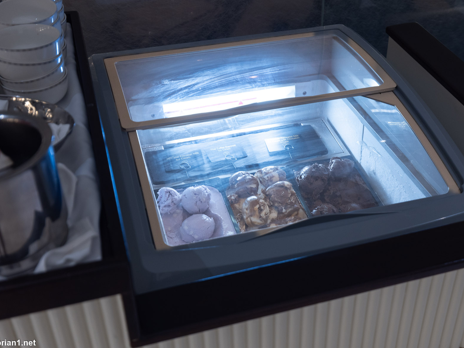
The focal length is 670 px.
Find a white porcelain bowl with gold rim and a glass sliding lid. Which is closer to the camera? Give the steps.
White porcelain bowl with gold rim: at (27, 43), depth: about 115.5 cm
Glass sliding lid: at (282, 168), depth: about 133.2 cm
Compare the depths: 115.5 < 133.2
Answer: white porcelain bowl with gold rim
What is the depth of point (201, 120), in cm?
133.0
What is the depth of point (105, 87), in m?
1.40
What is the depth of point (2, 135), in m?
0.88
